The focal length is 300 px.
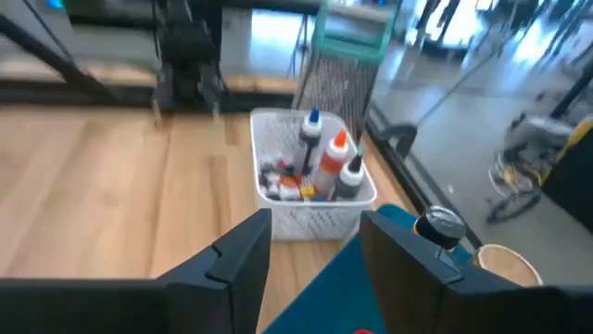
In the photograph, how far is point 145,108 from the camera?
562 millimetres

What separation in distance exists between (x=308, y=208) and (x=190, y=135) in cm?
28.9

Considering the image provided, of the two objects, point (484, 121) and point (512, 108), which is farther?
point (512, 108)

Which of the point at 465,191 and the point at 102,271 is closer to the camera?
the point at 102,271

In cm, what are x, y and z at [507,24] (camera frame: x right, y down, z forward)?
(300.5, -201.8, 419.8)

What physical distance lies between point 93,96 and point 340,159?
17.73 inches

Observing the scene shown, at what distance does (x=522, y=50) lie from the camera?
4.312 meters

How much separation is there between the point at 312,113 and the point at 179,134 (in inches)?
9.62

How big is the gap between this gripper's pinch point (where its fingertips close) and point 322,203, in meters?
0.234

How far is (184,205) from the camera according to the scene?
0.411 meters

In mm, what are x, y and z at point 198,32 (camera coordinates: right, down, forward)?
(-159, -225, 500)

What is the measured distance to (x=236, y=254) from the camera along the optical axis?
7.0 centimetres

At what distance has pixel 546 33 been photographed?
4.036 metres

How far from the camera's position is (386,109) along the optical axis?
261.8 centimetres

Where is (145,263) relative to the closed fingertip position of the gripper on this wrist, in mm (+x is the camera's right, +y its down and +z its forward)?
(-179, 90, 230)

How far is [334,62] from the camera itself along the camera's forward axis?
46.8 cm

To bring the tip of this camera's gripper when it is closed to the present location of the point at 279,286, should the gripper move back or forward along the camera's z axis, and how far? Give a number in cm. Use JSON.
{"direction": "forward", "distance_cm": 23.9}

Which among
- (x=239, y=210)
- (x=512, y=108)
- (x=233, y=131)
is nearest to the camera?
(x=239, y=210)

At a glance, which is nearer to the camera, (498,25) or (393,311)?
(393,311)

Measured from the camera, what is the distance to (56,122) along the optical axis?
495mm

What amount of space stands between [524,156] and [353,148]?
252.4cm

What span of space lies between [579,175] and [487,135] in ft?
2.620

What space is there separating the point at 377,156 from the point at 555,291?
0.558 metres

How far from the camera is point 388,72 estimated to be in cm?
329.4

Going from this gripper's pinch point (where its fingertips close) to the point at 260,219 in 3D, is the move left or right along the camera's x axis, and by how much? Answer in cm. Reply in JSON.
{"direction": "left", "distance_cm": 2.1}

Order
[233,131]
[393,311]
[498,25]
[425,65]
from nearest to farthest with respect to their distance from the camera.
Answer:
[393,311] → [233,131] → [425,65] → [498,25]

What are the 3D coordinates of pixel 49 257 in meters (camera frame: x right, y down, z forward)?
(-0.267, 0.098, 0.326)
